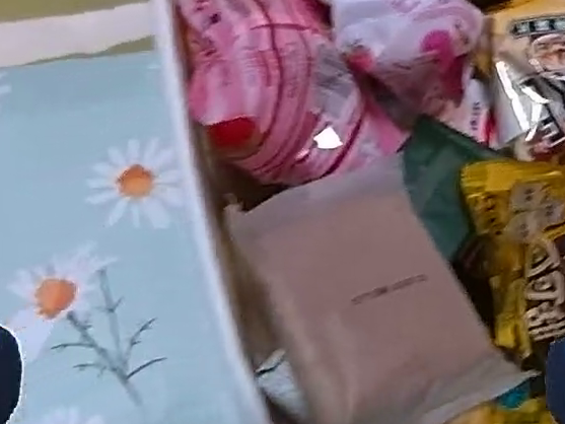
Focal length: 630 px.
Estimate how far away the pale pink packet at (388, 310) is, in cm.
21.3
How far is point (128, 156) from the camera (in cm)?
34.1
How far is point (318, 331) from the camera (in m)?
0.200
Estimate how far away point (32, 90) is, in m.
0.355
